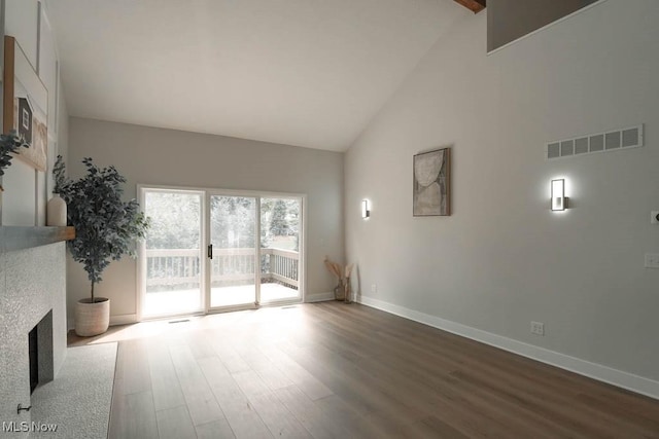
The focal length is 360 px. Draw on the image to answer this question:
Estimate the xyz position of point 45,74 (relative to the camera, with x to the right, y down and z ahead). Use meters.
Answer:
(-2.55, -1.31, 3.22)

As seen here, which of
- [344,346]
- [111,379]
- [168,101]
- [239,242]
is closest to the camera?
[111,379]

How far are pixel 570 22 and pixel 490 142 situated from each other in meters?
1.36

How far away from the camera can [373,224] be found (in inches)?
247

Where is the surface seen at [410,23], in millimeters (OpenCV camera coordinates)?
(1052, -2559, 4656)

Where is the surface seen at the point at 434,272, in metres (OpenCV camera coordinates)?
(1.47, 0.75, 5.03)

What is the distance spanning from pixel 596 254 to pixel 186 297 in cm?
533

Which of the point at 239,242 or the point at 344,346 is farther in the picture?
the point at 239,242

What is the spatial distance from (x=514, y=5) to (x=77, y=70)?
214 inches

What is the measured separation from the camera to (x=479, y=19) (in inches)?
175

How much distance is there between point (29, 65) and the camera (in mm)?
2482

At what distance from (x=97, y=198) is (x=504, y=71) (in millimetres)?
5078

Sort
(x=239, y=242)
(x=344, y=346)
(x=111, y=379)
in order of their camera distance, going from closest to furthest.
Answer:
(x=111, y=379), (x=344, y=346), (x=239, y=242)

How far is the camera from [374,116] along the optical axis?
6215mm

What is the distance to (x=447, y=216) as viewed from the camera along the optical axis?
4.84 meters

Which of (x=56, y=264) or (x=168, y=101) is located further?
(x=168, y=101)

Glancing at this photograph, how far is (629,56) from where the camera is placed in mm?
3150

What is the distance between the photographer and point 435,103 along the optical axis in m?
5.04

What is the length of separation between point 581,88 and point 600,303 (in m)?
2.06

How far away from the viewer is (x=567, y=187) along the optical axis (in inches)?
140

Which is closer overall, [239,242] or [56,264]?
[56,264]

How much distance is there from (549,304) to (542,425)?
152 centimetres

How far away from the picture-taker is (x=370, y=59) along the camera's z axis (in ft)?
16.6
